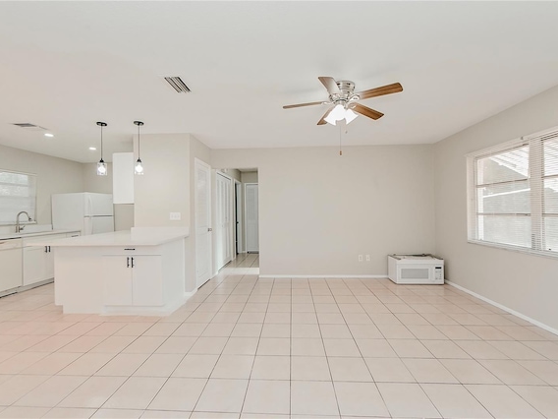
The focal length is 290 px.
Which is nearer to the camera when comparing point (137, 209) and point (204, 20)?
point (204, 20)

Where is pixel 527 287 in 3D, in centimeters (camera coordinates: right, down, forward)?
(278, 88, 321)

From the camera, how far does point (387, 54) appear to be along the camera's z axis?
2145mm

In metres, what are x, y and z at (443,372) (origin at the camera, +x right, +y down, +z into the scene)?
(1.29, 1.28, 2.25)

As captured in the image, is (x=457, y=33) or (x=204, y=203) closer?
(x=457, y=33)

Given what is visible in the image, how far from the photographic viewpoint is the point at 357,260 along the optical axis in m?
5.33

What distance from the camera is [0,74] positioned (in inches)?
93.7

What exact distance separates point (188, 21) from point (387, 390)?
2.78 metres

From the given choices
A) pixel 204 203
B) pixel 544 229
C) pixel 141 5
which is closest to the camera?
pixel 141 5

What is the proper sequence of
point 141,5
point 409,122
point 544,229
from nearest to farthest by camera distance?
point 141,5 < point 544,229 < point 409,122

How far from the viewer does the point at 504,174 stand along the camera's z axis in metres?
3.64

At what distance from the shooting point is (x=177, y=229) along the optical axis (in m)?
4.34

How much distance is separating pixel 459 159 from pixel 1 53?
541 cm

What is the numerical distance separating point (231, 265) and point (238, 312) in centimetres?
327

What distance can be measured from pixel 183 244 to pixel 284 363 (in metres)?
2.53

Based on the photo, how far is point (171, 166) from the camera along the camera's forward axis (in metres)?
4.32

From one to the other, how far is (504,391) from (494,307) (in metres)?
2.06

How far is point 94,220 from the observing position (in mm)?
5896

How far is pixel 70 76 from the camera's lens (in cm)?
243

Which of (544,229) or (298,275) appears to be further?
(298,275)

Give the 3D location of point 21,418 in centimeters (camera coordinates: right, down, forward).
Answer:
(-162, 131, 179)

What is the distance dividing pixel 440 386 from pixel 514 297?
210 cm

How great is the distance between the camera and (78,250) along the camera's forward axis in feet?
11.8
